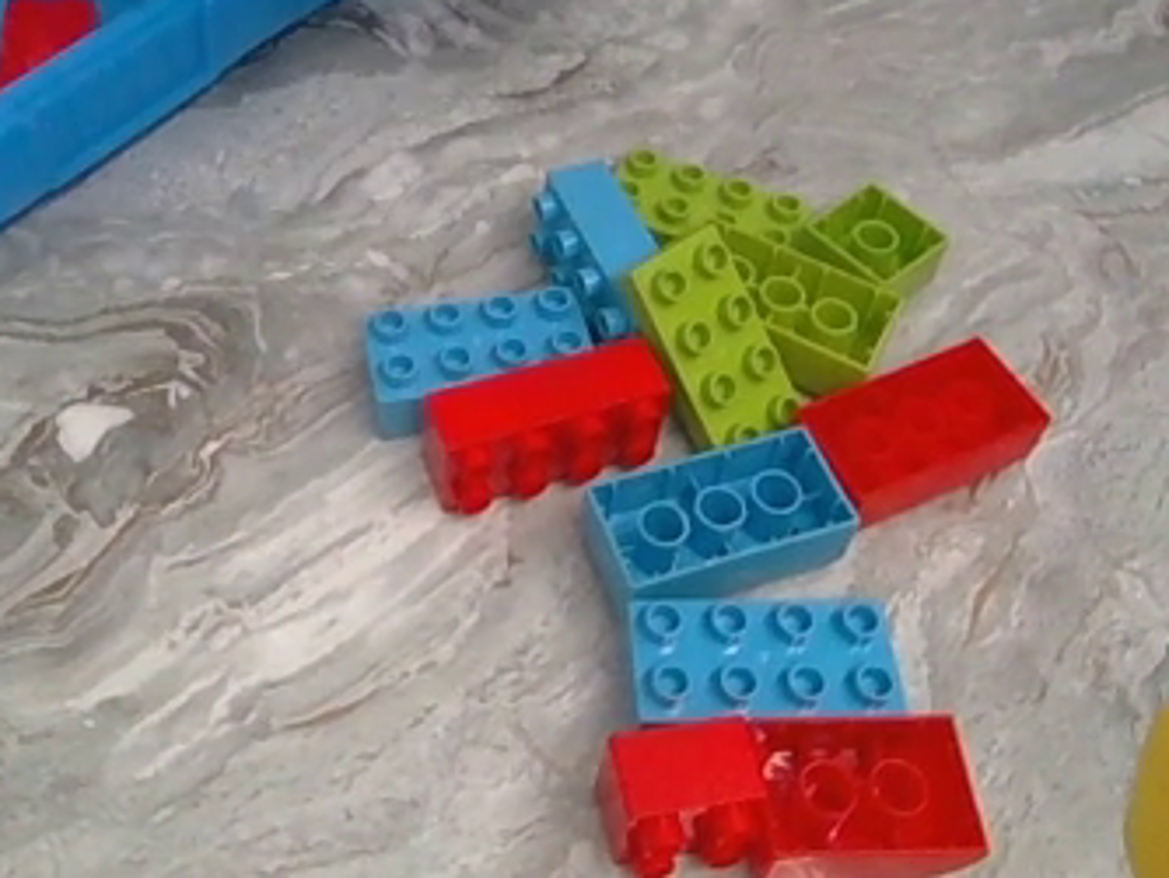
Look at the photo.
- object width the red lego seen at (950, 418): 3.5 cm
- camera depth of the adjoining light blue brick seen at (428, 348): 39.1 cm
